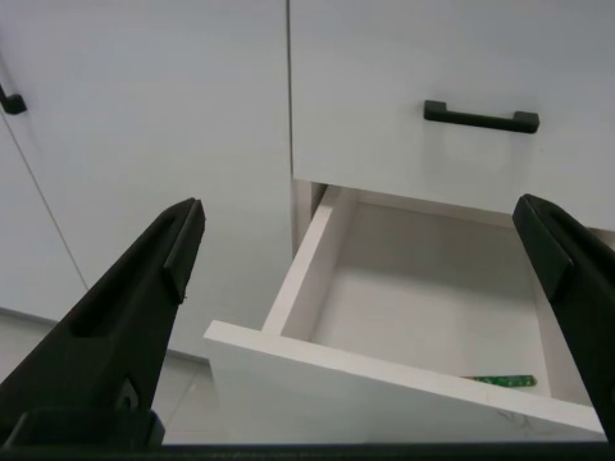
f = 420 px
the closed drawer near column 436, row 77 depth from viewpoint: 380 mm
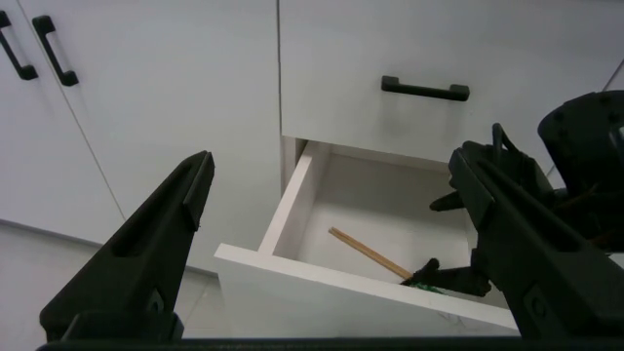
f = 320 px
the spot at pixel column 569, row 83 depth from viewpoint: 356 mm
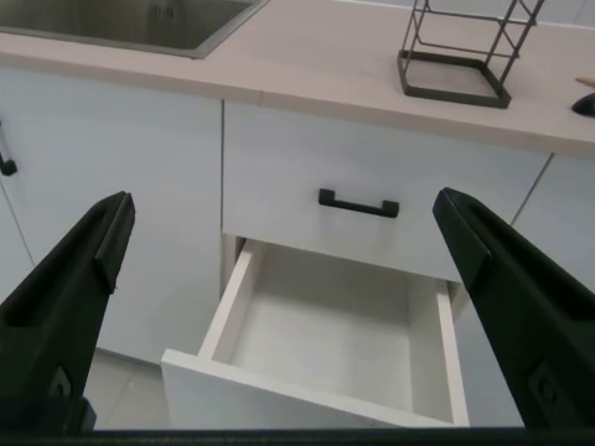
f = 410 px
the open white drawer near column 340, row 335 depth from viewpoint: 709 mm
